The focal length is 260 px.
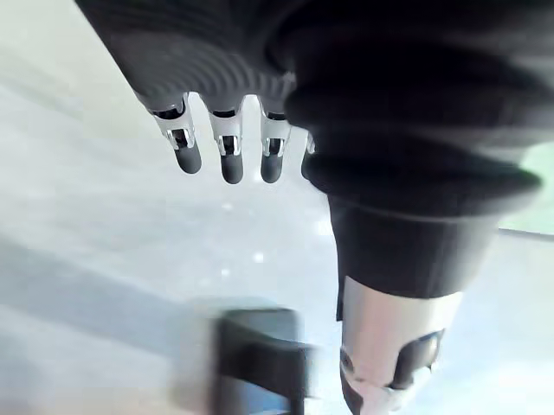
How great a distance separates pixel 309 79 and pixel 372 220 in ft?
0.104

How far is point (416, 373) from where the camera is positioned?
6.9 cm

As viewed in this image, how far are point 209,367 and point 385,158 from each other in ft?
0.510

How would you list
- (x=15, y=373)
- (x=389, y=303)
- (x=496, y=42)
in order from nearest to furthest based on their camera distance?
(x=496, y=42) → (x=389, y=303) → (x=15, y=373)

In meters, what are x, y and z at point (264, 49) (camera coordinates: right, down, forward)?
(-0.004, -0.037, 0.058)

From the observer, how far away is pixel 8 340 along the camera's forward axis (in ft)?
0.424

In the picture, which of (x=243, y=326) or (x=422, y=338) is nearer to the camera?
(x=422, y=338)

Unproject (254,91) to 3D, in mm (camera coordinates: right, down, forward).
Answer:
(-9, -38, 80)

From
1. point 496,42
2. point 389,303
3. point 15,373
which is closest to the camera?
point 496,42

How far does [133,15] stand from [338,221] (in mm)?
66

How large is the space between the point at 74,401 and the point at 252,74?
0.173 metres

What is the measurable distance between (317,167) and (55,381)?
0.556 ft

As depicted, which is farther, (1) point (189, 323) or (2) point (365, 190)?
(1) point (189, 323)

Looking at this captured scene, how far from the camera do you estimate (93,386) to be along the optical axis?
0.439 ft

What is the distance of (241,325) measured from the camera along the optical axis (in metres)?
0.158

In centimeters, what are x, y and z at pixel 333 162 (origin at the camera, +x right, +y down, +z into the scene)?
(1.1, -1.2, 5.7)

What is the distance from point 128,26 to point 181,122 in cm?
7.1

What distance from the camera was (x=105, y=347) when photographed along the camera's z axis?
5.51 inches

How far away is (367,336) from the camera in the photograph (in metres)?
0.067

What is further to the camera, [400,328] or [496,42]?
[400,328]

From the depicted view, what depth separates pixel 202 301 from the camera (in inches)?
6.43

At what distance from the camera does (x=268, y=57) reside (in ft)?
0.197

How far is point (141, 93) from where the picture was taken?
9.2cm
